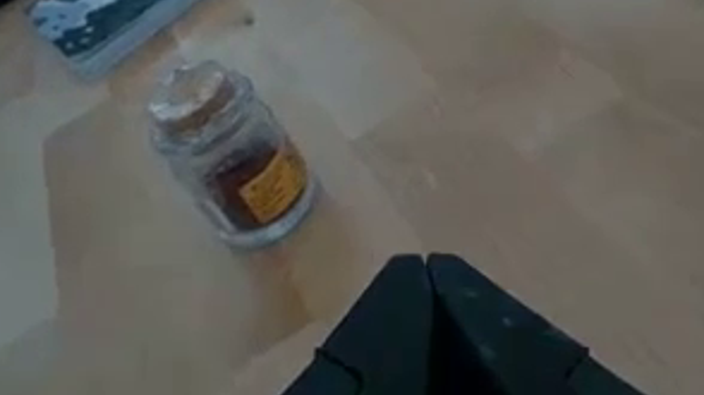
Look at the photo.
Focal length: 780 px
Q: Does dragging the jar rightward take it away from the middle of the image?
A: No
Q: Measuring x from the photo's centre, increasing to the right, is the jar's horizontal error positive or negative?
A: Negative
